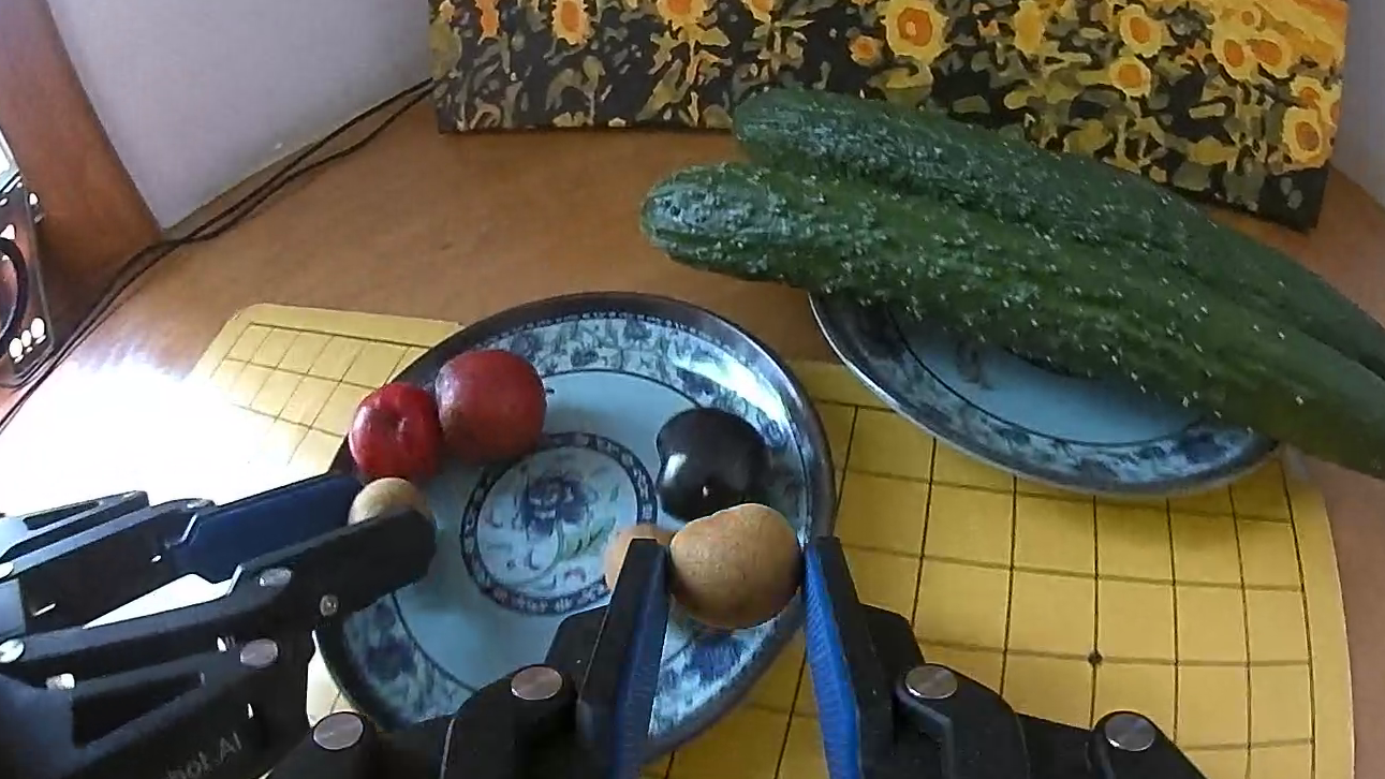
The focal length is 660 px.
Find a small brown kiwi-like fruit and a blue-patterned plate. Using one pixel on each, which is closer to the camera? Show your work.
Small brown kiwi-like fruit: at (734, 560), depth: about 11.2 cm
Blue-patterned plate: at (1044, 425), depth: about 17.0 cm
Comparison: 11.2 < 17.0
Closer: small brown kiwi-like fruit
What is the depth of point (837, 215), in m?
0.17
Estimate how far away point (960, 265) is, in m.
0.15
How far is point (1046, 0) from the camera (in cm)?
22.7
